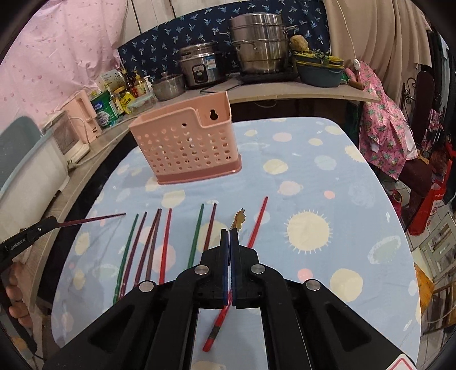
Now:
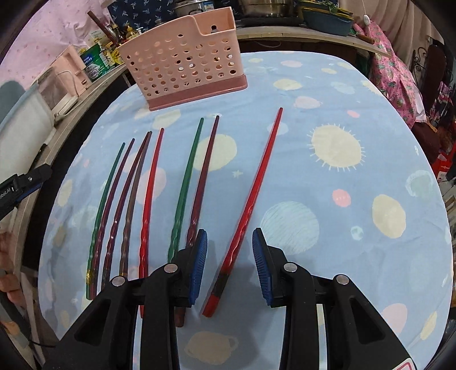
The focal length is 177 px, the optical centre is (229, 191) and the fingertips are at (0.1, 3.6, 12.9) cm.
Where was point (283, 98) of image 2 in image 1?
[269, 184]
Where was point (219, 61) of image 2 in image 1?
[217, 149]
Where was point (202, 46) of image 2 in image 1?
[202, 136]
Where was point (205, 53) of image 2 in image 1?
[205, 142]
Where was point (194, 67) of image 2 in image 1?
[195, 154]
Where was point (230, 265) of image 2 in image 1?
[221, 322]
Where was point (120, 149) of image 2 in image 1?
[135, 220]
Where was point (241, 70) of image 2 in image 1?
[236, 154]
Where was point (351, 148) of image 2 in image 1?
[320, 231]
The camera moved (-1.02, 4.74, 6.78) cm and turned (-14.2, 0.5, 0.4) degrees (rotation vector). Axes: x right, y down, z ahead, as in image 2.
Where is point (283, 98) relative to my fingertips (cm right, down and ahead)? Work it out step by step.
In image 1: (269, 184)
Lens distortion: too large to triangulate
Depth by eye ≈ 22.0 cm
Right of the camera ≈ 7.7 cm
Down from the camera ≈ -13.4 cm
Offset = (right, down, depth) - fingertips = (7.7, -13.4, 22.0) - (0.1, 3.6, 12.9) = (7.6, -17.0, 9.1) cm
Is that point where the fingertips would close? no
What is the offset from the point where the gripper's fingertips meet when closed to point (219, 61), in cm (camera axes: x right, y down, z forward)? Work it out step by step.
In image 1: (217, 149)
Lens distortion: too large to triangulate
Depth by eye ≈ 21.2 cm
Right of the camera ≈ -1.5 cm
Down from the camera ≈ -19.4 cm
Offset = (right, down, depth) - fingertips = (-1.5, -19.4, 21.2) - (0.1, 3.6, 12.9) = (-1.6, -23.0, 8.3) cm
Is that point where the fingertips would close? no
